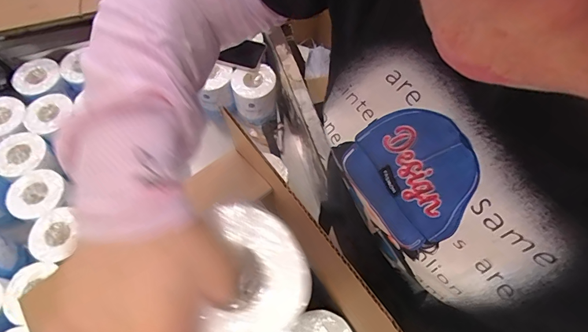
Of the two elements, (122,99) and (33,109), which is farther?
(33,109)

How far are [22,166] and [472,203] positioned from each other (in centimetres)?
79.8

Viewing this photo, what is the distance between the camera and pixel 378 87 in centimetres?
25.5

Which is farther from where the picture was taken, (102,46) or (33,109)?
(33,109)

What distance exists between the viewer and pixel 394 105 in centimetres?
25.7

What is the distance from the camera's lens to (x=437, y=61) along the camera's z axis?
232mm

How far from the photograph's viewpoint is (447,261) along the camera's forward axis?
23.2cm

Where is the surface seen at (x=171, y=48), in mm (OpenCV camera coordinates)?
(-84, -80, 249)

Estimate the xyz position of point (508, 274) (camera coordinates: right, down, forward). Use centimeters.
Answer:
(11.9, 6.0, 20.5)

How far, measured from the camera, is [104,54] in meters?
0.228

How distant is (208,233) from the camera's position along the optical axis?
0.224 m

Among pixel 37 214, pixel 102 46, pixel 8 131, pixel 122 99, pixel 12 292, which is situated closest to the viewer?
pixel 122 99

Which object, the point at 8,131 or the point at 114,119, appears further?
the point at 8,131

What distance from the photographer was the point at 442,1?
0.370 feet

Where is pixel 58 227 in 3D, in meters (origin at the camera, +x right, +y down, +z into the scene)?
(-0.419, 0.109, 0.643)

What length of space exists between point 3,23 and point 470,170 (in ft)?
4.596

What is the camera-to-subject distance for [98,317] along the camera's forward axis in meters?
0.198

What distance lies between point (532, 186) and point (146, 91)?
21.6cm

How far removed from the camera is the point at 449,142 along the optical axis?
0.228m

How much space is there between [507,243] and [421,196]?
51 millimetres

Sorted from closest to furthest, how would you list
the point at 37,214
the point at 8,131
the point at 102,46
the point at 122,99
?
the point at 122,99
the point at 102,46
the point at 37,214
the point at 8,131

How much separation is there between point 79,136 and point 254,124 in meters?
0.673

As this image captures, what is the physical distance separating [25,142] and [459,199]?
2.693 ft
